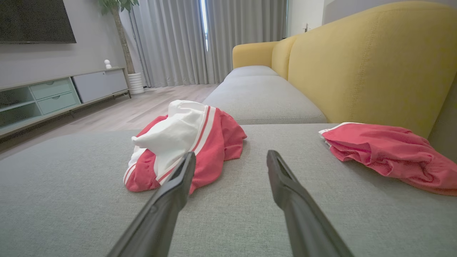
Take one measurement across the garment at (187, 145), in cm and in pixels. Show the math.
Actual size ~ 18.5 cm
Edge pixels: (137, 191), (225, 112)
Size in the image = sqrt((225 - 137)**2 + (191 - 112)**2) = 118 px
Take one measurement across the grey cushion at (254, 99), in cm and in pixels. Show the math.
Actual size ~ 48.5 cm
Edge pixels: (204, 100), (308, 99)
Size in the image = sqrt((308 - 204)**2 + (100 - 99)**2) = 104 px
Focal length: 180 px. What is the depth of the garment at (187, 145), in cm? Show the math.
Distance from the camera = focal length * actual size / size in the image = 180 * 18.5 / 118 = 28.2 cm
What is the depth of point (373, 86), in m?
0.512
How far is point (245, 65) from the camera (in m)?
2.679
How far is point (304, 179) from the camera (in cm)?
26.0
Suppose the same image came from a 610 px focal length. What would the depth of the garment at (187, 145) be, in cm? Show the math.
Distance from the camera = focal length * actual size / size in the image = 610 * 18.5 / 118 = 95.6 cm
